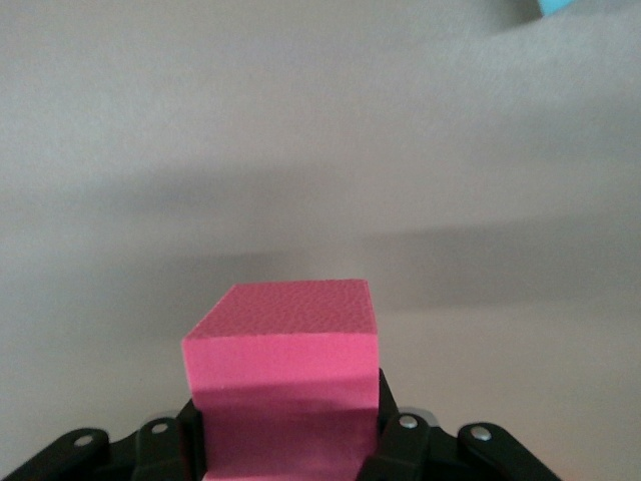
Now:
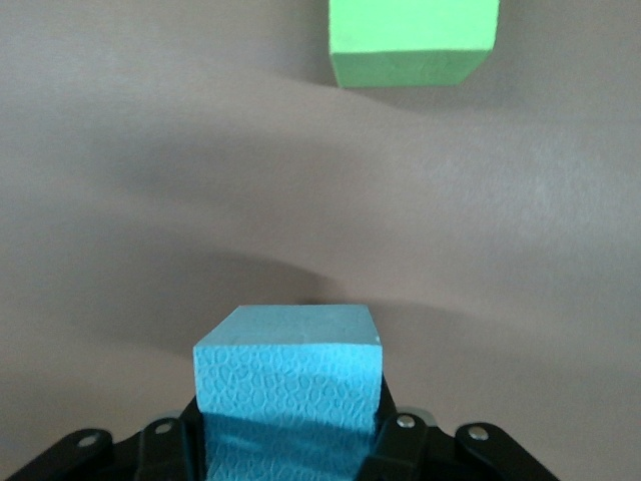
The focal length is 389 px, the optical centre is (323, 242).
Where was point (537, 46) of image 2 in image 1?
out of view
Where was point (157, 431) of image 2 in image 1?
on the gripper
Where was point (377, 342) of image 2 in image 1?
moved
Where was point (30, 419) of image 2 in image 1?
[266, 265]
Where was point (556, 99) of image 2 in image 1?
out of view
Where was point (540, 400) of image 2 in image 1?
out of view
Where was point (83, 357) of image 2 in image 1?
[290, 189]
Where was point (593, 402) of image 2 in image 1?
out of view
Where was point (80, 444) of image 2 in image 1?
on the gripper
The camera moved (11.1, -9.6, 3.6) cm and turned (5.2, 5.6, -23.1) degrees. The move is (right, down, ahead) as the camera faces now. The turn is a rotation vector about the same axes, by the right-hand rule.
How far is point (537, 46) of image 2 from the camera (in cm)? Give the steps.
Match in image 1: out of view, so can't triangulate
Depth by eye: about 18.5 cm
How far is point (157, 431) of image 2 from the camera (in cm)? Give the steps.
Match in image 1: it moves with the camera, so can't triangulate
Depth by eye: about 11.0 cm
